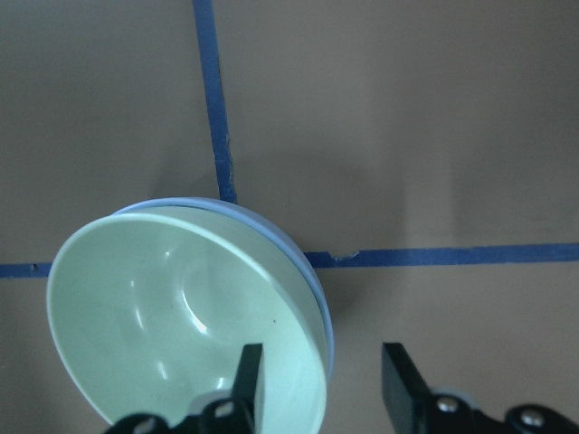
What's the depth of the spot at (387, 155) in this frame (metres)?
About 0.211 m.
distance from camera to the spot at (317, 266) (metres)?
About 0.234 m.
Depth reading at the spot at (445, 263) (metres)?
About 0.221 m.
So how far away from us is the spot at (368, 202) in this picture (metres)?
About 0.219 m.
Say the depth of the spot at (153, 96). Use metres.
About 0.224 m.
